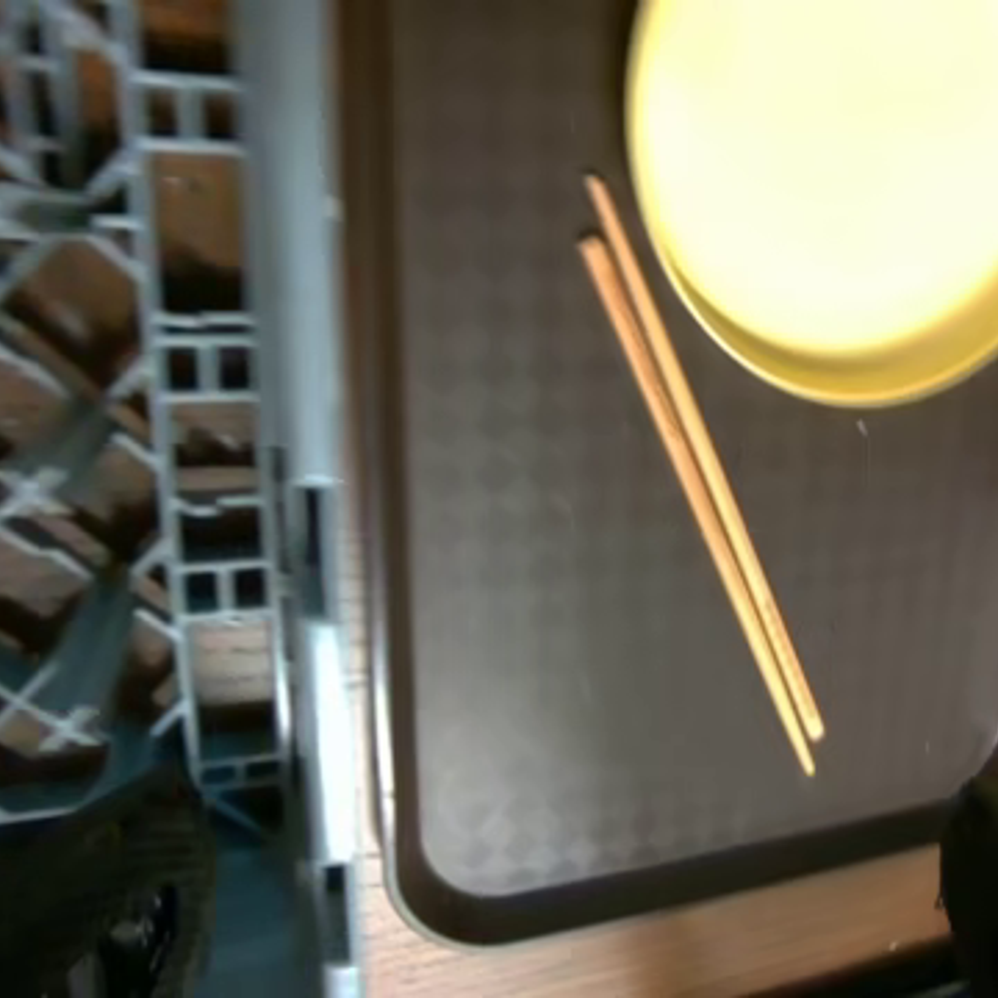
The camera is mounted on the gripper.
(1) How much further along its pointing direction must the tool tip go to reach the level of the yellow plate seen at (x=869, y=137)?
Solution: Around 0.261m to go.
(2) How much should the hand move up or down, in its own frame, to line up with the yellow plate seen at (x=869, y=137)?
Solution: Shift 0.049m up.
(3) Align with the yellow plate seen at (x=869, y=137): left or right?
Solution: Right, as far as I can tell.
